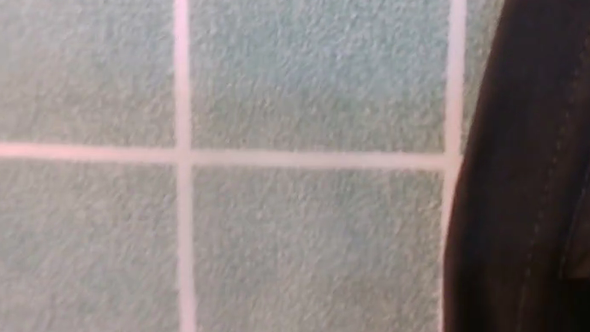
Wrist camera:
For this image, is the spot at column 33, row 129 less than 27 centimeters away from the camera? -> Yep.
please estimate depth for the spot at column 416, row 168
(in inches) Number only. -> 5
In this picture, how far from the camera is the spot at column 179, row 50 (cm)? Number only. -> 14
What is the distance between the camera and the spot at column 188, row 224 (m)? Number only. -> 0.15
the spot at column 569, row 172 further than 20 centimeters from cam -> Nope.
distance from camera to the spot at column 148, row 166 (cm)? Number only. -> 15
